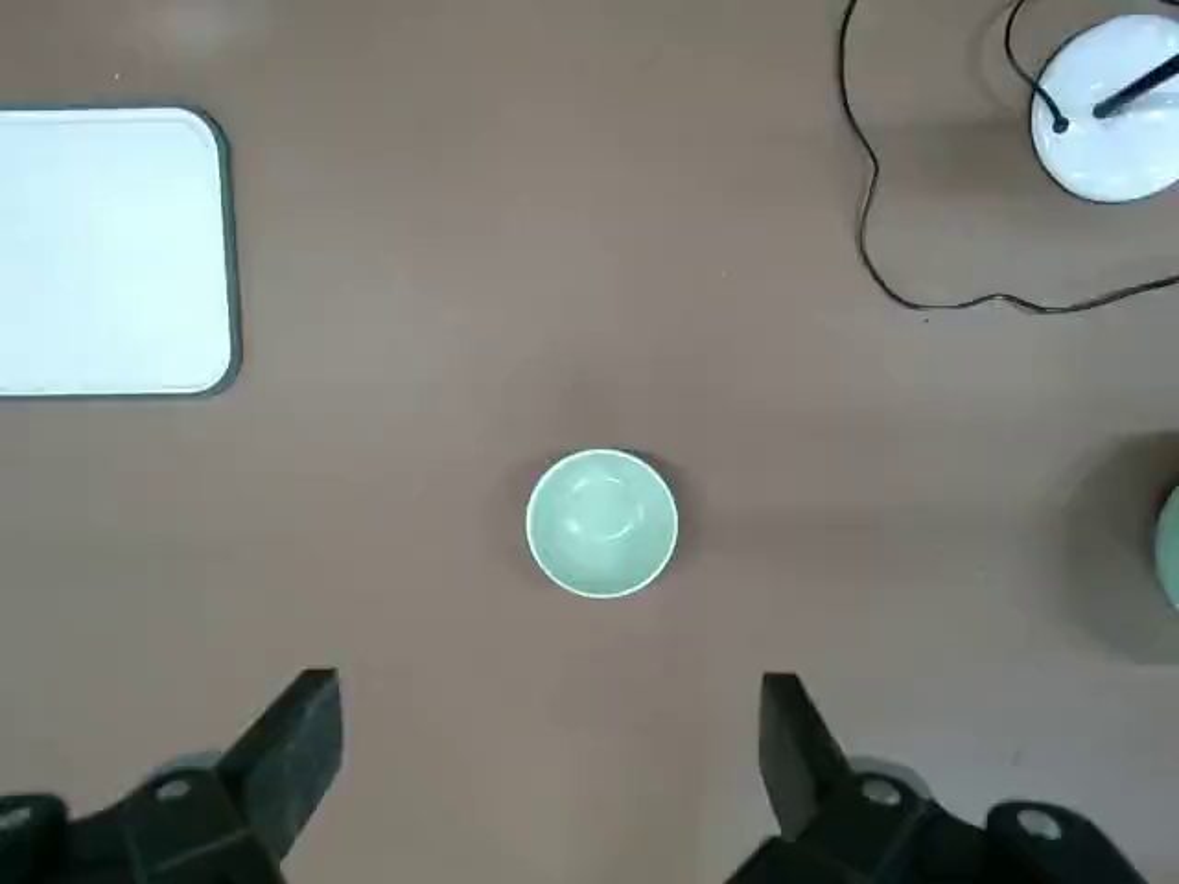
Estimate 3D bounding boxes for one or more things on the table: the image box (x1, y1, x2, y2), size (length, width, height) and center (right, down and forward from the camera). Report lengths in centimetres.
mint green bowl: [525, 449, 678, 599], [12.1, 11.7, 3.8], [1.0, 6.8, 60.4] cm

